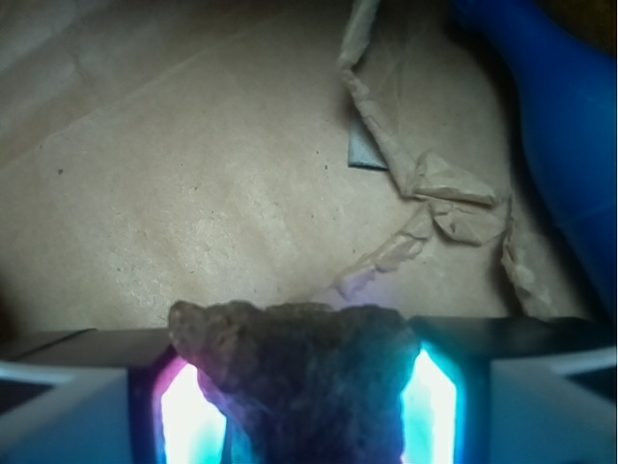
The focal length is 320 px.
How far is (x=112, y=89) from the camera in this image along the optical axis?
0.07 metres

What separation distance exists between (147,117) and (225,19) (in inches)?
1.25

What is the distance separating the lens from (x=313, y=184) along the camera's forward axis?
70 millimetres

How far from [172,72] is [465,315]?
0.09m

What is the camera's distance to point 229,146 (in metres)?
0.07

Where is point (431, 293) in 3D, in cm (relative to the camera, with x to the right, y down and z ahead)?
(2.9, 1.2, 6.6)

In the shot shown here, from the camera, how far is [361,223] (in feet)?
0.23

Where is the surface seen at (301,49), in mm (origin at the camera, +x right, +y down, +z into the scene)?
(2, -46, 76)

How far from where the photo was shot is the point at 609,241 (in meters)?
0.05

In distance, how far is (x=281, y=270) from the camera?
0.217ft

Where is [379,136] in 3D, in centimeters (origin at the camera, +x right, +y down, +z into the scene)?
(1.9, -2.2, 6.9)

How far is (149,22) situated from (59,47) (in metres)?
0.02

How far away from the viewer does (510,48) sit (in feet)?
0.21

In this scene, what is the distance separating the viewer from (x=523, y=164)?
0.07 metres

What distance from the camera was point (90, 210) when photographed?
0.07m

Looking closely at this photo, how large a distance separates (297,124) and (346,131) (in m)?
0.01

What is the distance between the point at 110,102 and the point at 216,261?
0.04 m

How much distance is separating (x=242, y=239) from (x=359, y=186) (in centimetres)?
2.8
